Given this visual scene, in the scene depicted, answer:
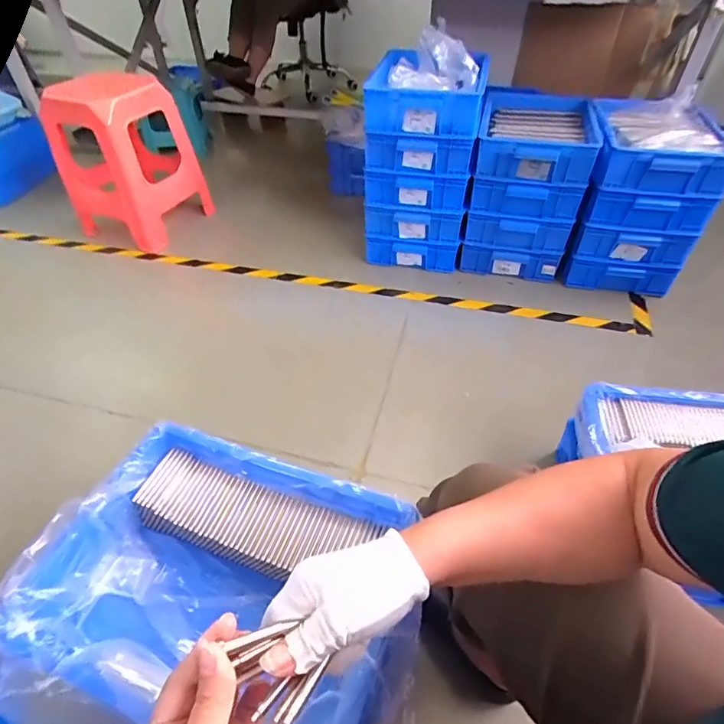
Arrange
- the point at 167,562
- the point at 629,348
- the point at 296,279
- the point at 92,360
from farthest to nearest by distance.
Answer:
the point at 92,360 → the point at 296,279 → the point at 629,348 → the point at 167,562

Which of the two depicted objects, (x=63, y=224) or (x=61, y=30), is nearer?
(x=61, y=30)

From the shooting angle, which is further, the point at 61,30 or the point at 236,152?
the point at 236,152

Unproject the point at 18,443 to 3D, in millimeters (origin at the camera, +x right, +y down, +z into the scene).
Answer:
(-702, 167, 947)

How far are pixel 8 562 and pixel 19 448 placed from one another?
221mm

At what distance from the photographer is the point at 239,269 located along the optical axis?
1.477 metres

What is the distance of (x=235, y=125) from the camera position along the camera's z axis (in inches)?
89.18

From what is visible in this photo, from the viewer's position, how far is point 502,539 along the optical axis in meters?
0.329

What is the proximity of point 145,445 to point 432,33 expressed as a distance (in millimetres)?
1098

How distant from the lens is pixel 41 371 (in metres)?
1.714

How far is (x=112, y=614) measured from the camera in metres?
0.610

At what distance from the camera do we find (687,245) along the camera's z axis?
1228 mm

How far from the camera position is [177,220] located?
5.261ft

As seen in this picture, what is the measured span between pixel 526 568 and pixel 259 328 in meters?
1.327

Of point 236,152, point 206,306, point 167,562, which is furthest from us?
point 236,152

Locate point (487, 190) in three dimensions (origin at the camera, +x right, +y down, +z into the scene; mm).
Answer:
(333, -454, 1225)

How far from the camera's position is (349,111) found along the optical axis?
5.550 ft

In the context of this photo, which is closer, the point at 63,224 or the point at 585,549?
the point at 585,549

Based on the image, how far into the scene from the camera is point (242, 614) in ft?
1.970

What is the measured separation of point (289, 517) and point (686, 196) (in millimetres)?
1208

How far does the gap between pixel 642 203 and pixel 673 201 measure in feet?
0.227

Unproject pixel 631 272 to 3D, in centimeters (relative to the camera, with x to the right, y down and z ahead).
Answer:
(75.6, -25.1, 130.2)

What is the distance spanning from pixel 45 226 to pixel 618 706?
224.5cm
